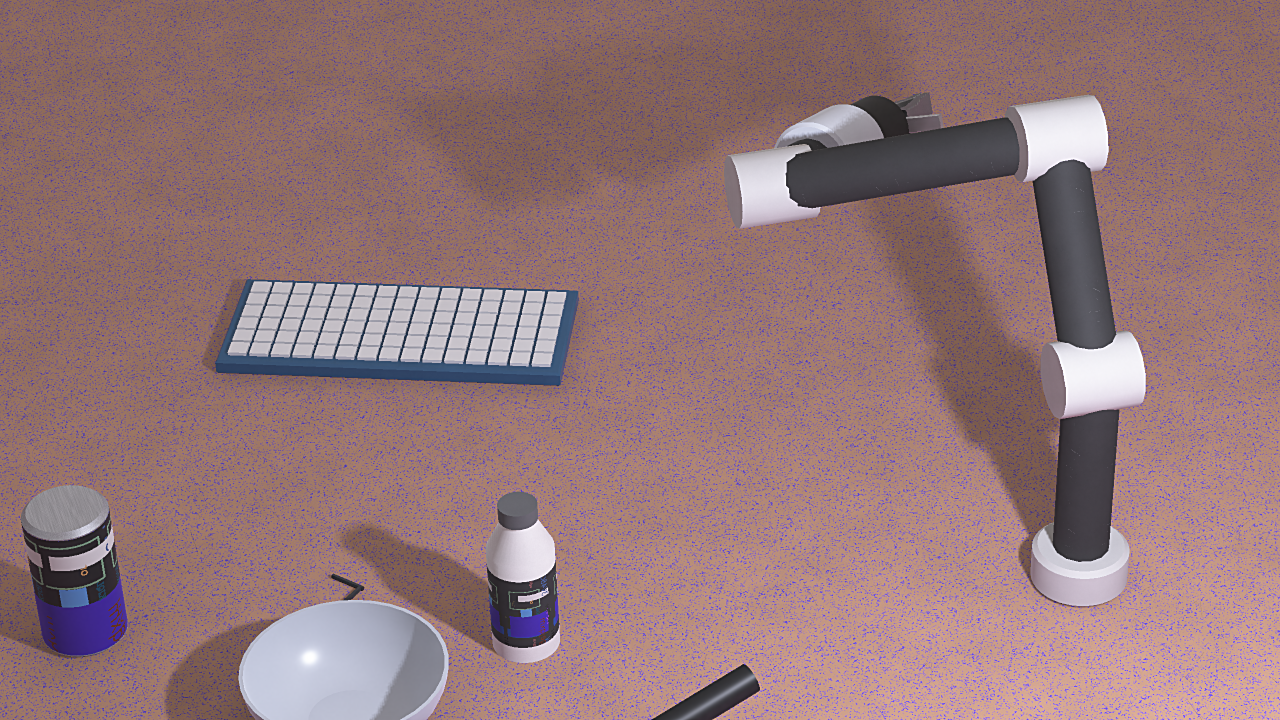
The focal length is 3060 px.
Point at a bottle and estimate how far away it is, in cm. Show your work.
Pixel: (522, 582)
Edges: (488, 579), (556, 575)
Size in the image = √((556 - 488)² + (579 - 575)²) = 68 px
True size ≈ 5.1 cm
Distance from the camera = focal length · true size / size in the image = 3060 · 5.1 / 68 = 229.5 cm
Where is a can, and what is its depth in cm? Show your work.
Pixel: (74, 570)
Edges: (60, 486), (88, 655)
Size in the image = √((88 - 60)² + (655 - 486)²) = 171 px
True size ≈ 13.3 cm
Distance from the camera = focal length · true size / size in the image = 3060 · 13.3 / 171 = 238.0 cm
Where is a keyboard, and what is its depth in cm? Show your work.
Pixel: (400, 332)
Edges: (229, 326), (570, 338)
Size in the image = √((570 - 229)² + (338 - 326)²) = 341 px
True size ≈ 30.0 cm
Distance from the camera = focal length · true size / size in the image = 3060 · 30.0 / 341 = 269.2 cm
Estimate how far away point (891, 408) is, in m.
2.59
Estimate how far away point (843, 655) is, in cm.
233.0
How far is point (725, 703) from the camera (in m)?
2.09
